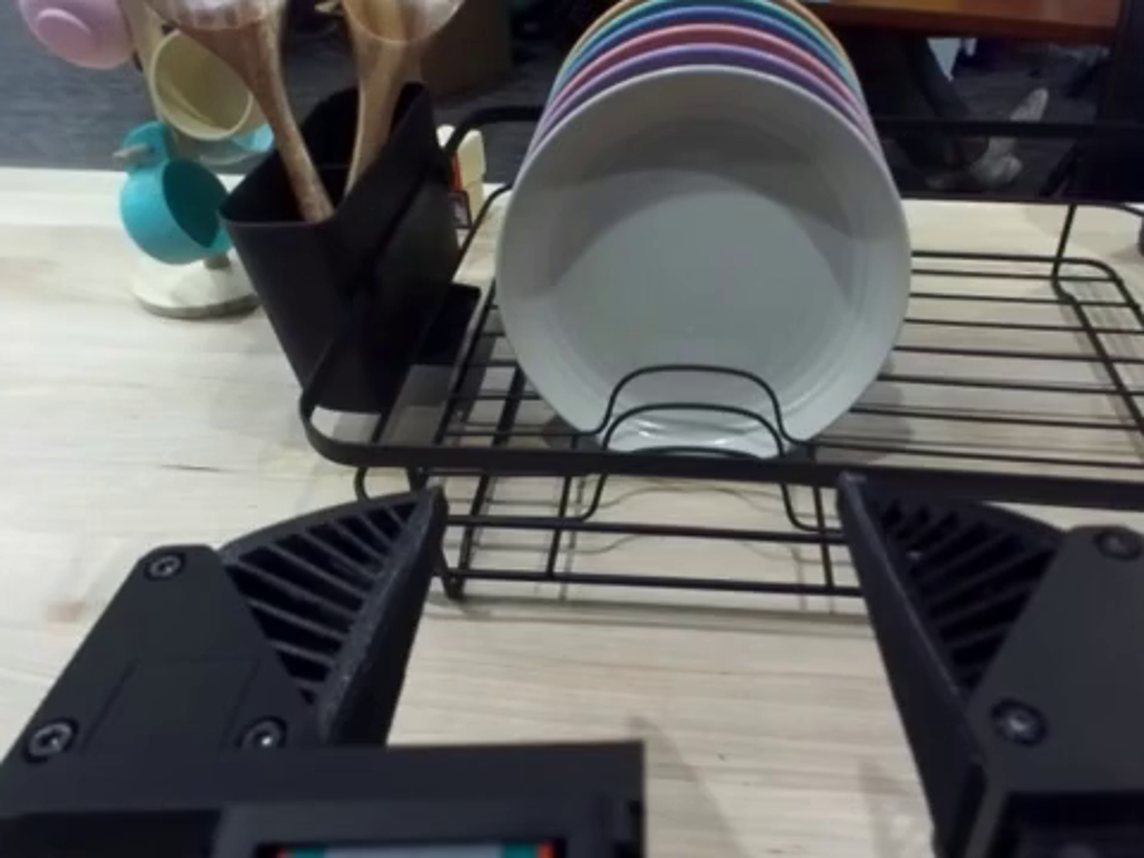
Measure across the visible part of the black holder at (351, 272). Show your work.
Real size ≈ 12.9 cm
Opposite edges: (308, 121), (421, 362)
Apparent size = √((421 - 308)² + (362 - 121)²) = 266 px
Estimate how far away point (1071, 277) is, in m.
0.548
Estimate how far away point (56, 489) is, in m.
0.407
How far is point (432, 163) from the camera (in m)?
0.443
